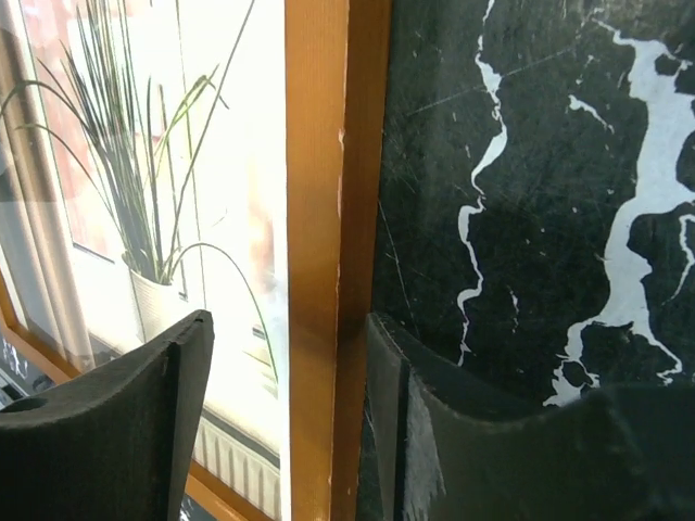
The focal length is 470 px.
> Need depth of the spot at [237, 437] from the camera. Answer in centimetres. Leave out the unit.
21.4
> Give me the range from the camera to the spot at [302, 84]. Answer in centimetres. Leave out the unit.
12.2
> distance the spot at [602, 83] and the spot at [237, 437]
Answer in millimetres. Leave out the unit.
194
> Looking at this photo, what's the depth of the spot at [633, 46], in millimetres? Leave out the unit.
98
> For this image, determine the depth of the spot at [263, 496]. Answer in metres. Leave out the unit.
0.216
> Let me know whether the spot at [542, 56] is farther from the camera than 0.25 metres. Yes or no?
No
